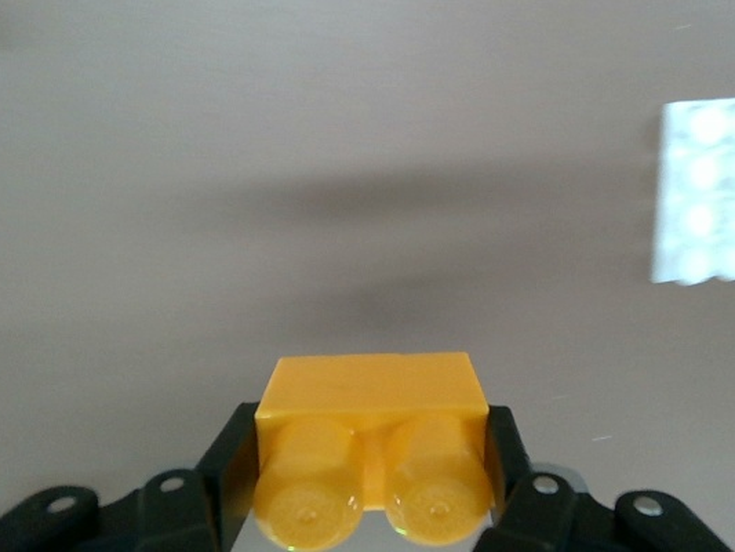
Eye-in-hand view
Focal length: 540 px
> the depth at the yellow block at column 359, row 431?
[A] 8.6cm
[B] 13.8cm
B
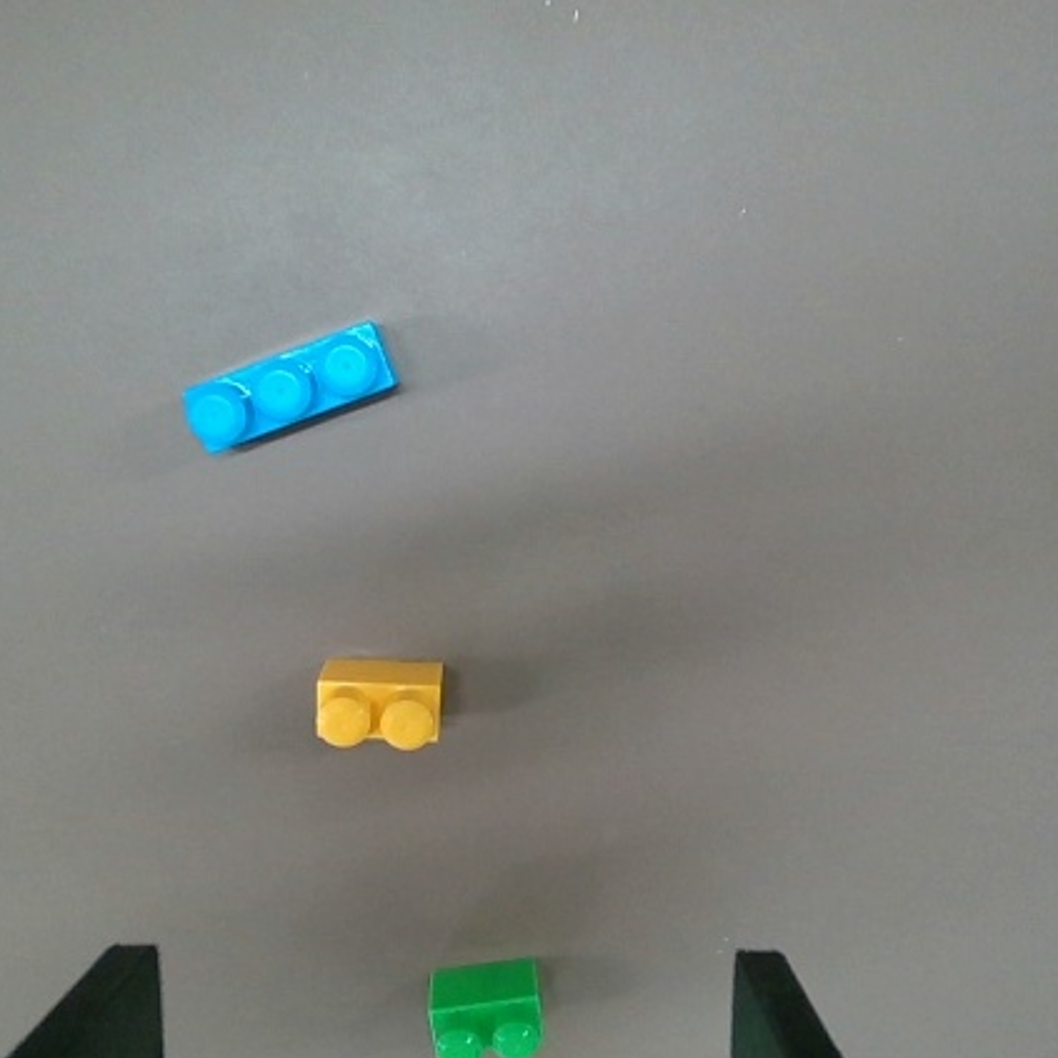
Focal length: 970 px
> the depth at the block at column 313, row 381?
[A] 24.5cm
[B] 7.5cm
[C] 13.5cm
[D] 44.3cm
D
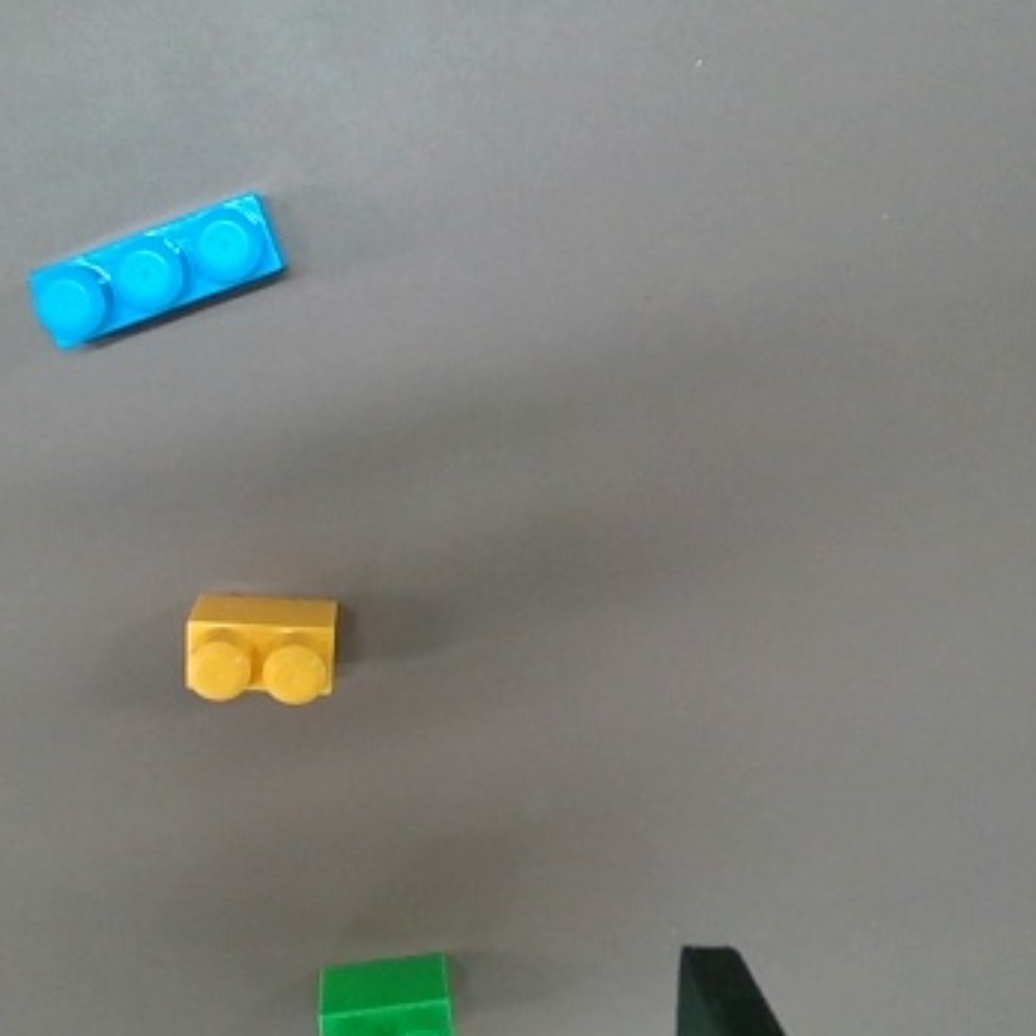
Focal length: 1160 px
> the depth at the block at column 156, row 273?
[A] 43.3cm
[B] 82.0cm
[C] 22.9cm
[D] 12.1cm
A
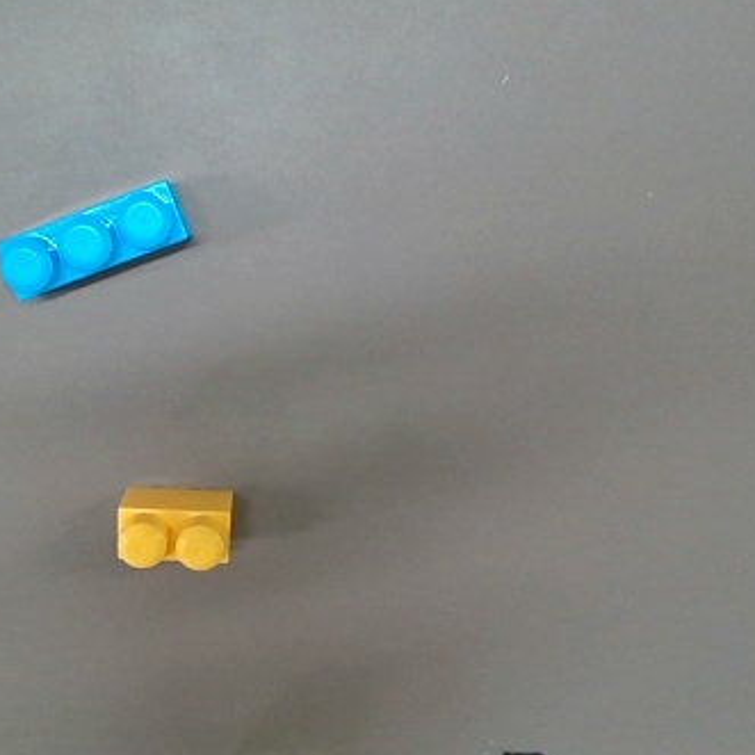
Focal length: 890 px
> the depth at the block at column 106, row 238?
[A] 25.7cm
[B] 43.8cm
B
